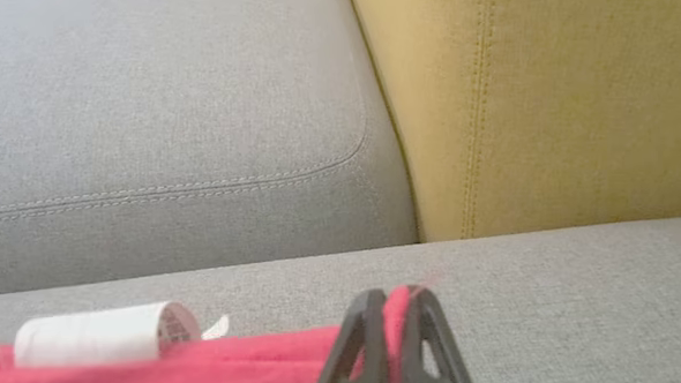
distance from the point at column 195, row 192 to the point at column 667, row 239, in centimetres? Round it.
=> 32
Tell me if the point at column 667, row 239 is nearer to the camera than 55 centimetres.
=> Yes
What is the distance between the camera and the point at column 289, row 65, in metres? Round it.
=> 0.55
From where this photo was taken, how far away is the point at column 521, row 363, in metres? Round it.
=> 0.22
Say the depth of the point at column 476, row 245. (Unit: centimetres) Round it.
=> 32
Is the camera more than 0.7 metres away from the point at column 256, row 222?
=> No
